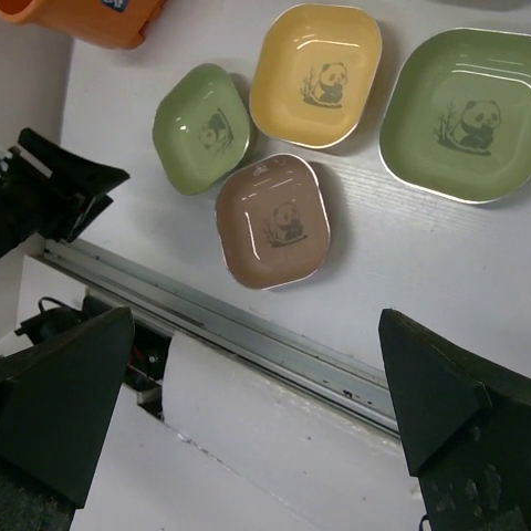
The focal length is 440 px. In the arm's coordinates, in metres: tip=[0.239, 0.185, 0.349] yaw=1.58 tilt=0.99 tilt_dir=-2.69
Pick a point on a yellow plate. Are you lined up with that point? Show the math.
Yellow plate: at (321, 52)
Spot straight below the gripper: (451, 278)
Gap right in the image ~ -0.134 m
Gap up in the image ~ 0.249 m
Image right, in the arm's axes = (cos(yaw), sin(yaw)) = (cos(1.58), sin(1.58)) = (-0.009, 1.000)
Image up, in the arm's axes = (-sin(yaw), cos(yaw)) = (-1.000, -0.009)
Move = gap right * image right + gap up * image up = -0.134 * (-0.009, 1.000) + 0.249 * (-1.000, -0.009) = (-0.248, -0.136) m
Goal = tip + move = (0.239, 0.185) + (-0.248, -0.136) = (-0.009, 0.049) m
Distance to move = sqrt((-0.248)**2 + (-0.136)**2) = 0.283 m
Lined up (within 0.02 m)? 0.283 >= 0.02, so no
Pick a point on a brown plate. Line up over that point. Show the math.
Brown plate: at (272, 218)
Spot straight below the gripper: (451, 278)
Gap right in the image ~ -0.202 m
Gap up in the image ~ 0.068 m
Image right, in the arm's axes = (cos(yaw), sin(yaw)) = (cos(1.58), sin(1.58)) = (-0.009, 1.000)
Image up, in the arm's axes = (-sin(yaw), cos(yaw)) = (-1.000, -0.009)
Move = gap right * image right + gap up * image up = -0.202 * (-0.009, 1.000) + 0.068 * (-1.000, -0.009) = (-0.066, -0.203) m
Goal = tip + move = (0.239, 0.185) + (-0.066, -0.203) = (0.173, -0.018) m
Distance to move = sqrt((-0.066)**2 + (-0.203)**2) = 0.213 m
Lined up before the move (within 0.02 m)? 0.213 >= 0.02, so no
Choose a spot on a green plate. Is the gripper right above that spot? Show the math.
Green plate: at (480, 94)
Spot straight below the gripper: (451, 278)
Gap right in the image ~ 0.028 m
Gap up in the image ~ 0.173 m
Image right, in the arm's axes = (cos(yaw), sin(yaw)) = (cos(1.58), sin(1.58)) = (-0.009, 1.000)
Image up, in the arm's axes = (-sin(yaw), cos(yaw)) = (-1.000, -0.009)
Move = gap right * image right + gap up * image up = 0.028 * (-0.009, 1.000) + 0.173 * (-1.000, -0.009) = (-0.173, 0.026) m
Goal = tip + move = (0.239, 0.185) + (-0.173, 0.026) = (0.066, 0.211) m
Distance to move = sqrt((-0.173)**2 + 0.026**2) = 0.175 m
Lined up (within 0.02 m)? 0.175 >= 0.02, so no
